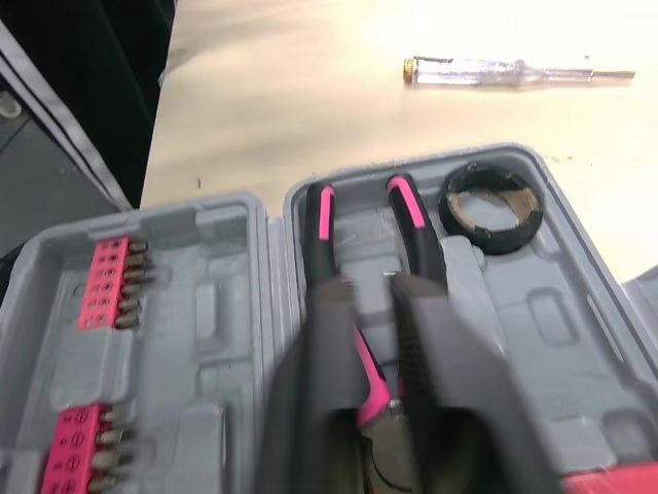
- From the surface at [228, 276], how far is the surface at [376, 57], in cm?
= 18.8
- camera to the surface at [524, 177] distance pls
In cm, please.
= 18.8
- is the surface at [376, 57] further away than 40 centimeters from cam
True or false?
= False
- Which is the far one, the surface at [492, 165] or the surface at [281, 55]?
= surface at [281, 55]
- In this picture, how far from the camera is the surface at [415, 118], in cm?
= 24.1
- Let me know the depth of the surface at [489, 311]. In cm, please.
= 15.4
- How far into the scene is the surface at [228, 276], counting from the camera, in cm?
= 18.5
- Now find how far the surface at [415, 118] is from the surface at [281, 55]. In cm, please.
= 12.0
